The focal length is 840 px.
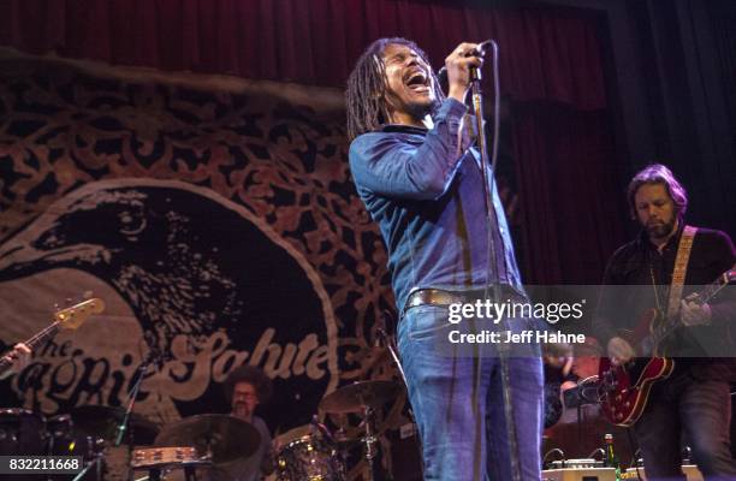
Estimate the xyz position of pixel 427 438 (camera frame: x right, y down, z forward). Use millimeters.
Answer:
(132, 438, 1865)

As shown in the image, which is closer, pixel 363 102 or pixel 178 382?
pixel 363 102

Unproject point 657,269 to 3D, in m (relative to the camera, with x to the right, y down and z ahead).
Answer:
(1.27, 0.13, 3.70)

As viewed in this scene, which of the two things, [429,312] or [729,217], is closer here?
[429,312]

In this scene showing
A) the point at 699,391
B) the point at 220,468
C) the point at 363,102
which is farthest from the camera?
the point at 220,468

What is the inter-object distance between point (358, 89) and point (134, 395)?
2.97 meters

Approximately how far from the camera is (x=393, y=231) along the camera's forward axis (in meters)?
2.12

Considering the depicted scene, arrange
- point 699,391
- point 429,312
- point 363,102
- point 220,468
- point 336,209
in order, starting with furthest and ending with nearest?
point 336,209 → point 220,468 → point 699,391 → point 363,102 → point 429,312

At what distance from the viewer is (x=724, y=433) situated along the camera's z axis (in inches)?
126

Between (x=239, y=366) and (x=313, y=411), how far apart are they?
62 cm

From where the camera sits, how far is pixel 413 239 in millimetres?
2045

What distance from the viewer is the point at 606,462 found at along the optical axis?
16.4ft

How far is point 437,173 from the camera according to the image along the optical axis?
75.3 inches

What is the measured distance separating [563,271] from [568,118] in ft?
4.48

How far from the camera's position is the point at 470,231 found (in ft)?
6.59

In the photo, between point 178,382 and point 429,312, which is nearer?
point 429,312

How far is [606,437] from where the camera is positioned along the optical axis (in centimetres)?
497

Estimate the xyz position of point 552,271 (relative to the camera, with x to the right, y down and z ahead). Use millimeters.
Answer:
(1473, 245, 6730)

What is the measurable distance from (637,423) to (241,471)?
9.36ft

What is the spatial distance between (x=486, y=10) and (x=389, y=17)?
33.7 inches

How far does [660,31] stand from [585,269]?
2.03 meters

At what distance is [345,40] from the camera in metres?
6.39

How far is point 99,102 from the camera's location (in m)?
5.98
